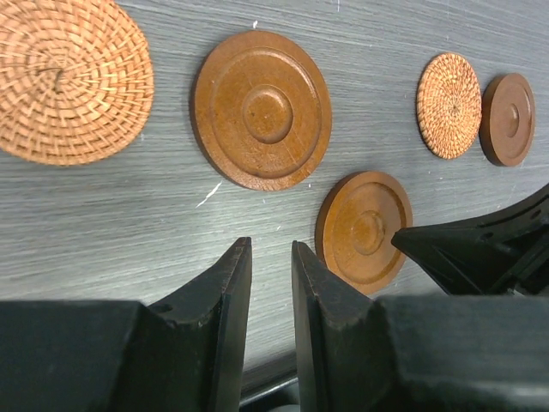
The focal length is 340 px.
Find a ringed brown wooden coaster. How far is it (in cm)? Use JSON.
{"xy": [262, 107], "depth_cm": 23.4}
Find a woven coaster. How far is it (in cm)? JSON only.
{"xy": [449, 92], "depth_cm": 34.1}
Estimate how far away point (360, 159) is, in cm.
29.5
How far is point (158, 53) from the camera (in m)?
0.204
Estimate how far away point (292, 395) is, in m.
0.263
